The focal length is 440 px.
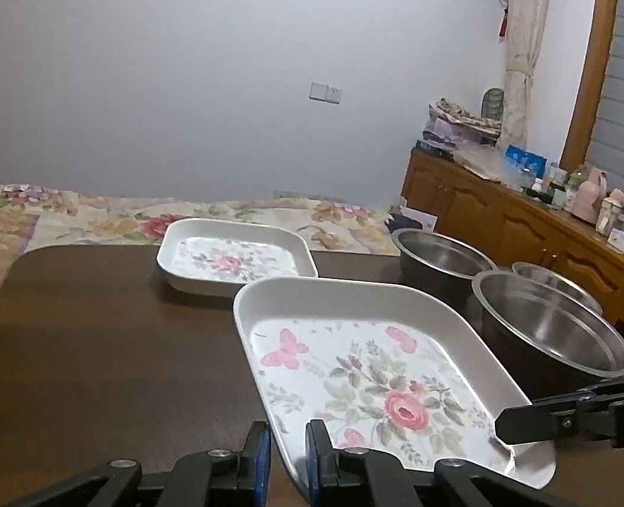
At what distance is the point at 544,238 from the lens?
5.112 ft

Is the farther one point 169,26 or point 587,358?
point 169,26

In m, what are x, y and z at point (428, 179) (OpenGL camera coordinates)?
(0.636, 0.420, -2.341)

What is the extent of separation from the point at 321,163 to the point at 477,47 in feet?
4.03

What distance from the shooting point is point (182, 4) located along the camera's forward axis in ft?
5.91

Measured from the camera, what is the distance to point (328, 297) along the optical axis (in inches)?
9.03

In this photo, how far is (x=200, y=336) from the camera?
0.32 m

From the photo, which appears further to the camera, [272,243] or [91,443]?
[272,243]

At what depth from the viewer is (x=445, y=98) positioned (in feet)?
7.92

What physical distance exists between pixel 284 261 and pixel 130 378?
0.766 feet

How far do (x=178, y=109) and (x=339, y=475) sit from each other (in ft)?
7.13

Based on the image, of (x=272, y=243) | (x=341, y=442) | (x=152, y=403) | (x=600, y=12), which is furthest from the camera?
(x=600, y=12)

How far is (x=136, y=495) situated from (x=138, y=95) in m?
2.17

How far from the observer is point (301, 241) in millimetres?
478

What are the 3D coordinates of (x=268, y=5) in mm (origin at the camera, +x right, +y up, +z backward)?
(-196, 1253, -1932)

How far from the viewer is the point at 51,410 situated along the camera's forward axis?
0.21 metres

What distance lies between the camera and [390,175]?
8.297 feet

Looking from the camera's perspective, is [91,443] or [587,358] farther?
[587,358]

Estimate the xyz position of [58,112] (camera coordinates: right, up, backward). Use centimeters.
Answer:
(-120.0, 74.0, -180.8)

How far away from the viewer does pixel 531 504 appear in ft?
0.22

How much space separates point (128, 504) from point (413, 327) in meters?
0.20

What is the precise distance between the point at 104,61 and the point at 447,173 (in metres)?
1.78

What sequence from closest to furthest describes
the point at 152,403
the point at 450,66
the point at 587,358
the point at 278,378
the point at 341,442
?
the point at 341,442, the point at 278,378, the point at 152,403, the point at 587,358, the point at 450,66
